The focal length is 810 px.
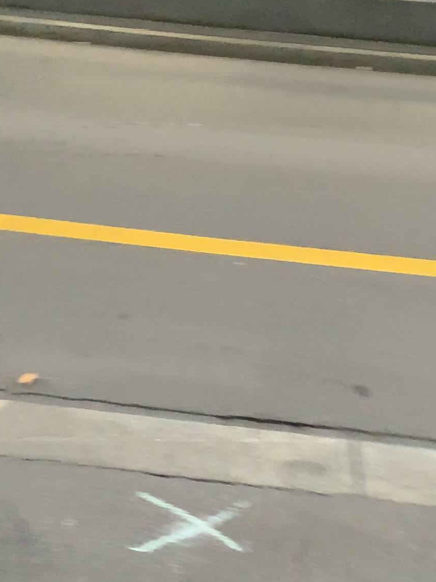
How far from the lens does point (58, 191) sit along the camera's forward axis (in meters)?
3.84

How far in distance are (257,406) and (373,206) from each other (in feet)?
5.80

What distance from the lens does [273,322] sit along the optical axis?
2.95 m

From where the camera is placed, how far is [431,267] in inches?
134

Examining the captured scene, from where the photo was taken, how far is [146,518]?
1.91 m

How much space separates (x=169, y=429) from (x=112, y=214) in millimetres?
1624

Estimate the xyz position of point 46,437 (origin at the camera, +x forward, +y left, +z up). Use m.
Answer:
(2.15, 0.45, -0.39)

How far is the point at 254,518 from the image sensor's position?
1.94 metres

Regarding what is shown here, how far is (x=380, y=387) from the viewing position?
264 cm

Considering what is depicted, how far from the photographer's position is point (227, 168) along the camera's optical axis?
426 cm

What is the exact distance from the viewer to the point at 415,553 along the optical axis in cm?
188

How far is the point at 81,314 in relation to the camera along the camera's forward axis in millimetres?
2909

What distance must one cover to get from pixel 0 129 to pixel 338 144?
6.27 ft

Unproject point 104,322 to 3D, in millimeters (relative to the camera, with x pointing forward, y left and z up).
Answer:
(2872, 401, -109)

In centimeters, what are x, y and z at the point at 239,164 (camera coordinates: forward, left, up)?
(432, -11, 67)
